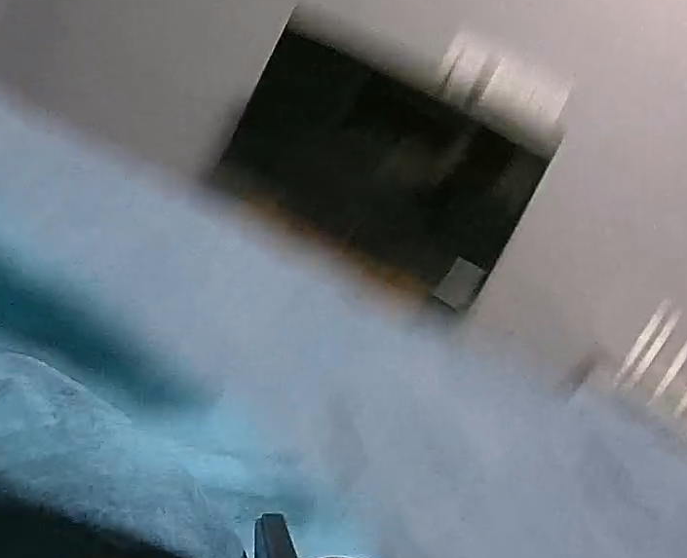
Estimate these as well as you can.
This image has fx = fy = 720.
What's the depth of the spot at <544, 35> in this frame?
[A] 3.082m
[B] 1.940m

B

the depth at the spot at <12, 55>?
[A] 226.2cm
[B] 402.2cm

A

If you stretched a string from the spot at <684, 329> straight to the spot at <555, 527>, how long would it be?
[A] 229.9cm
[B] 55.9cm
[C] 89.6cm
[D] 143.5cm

D

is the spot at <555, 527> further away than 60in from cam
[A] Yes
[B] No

B

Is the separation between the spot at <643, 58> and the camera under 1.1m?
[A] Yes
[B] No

B

